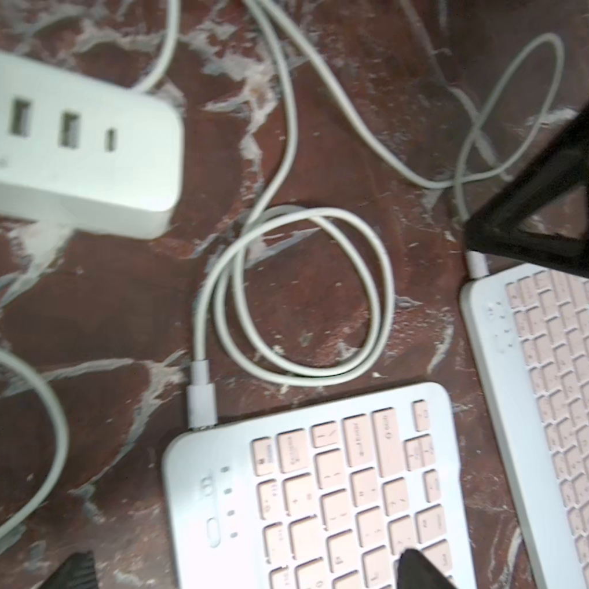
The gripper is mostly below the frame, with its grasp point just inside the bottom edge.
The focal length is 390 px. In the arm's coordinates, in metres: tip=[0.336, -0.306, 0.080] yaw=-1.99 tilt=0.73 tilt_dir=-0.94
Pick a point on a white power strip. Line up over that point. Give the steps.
White power strip: pixel (53, 146)
Where the gripper would land: (181, 510)
Offset right in the picture ≈ -0.050 m
Offset up in the picture ≈ 0.114 m
Picture right, in the arm's axes = (cos(yaw), sin(yaw)) = (cos(-1.99), sin(-1.99)) = (-0.407, -0.913)
Picture up, in the arm's axes = (-sin(yaw), cos(yaw)) = (0.913, -0.407)
Move = offset right * picture right + offset up * picture up = -0.050 * (-0.407, -0.913) + 0.114 * (0.913, -0.407) = (0.124, -0.001) m
New position = tip + move = (0.336, -0.306) + (0.124, -0.001) = (0.460, -0.307) m
Length of the move = sqrt(0.124^2 + (-0.001)^2) = 0.124 m
Already lined up (within 0.02 m)? 0.124 >= 0.02, so no
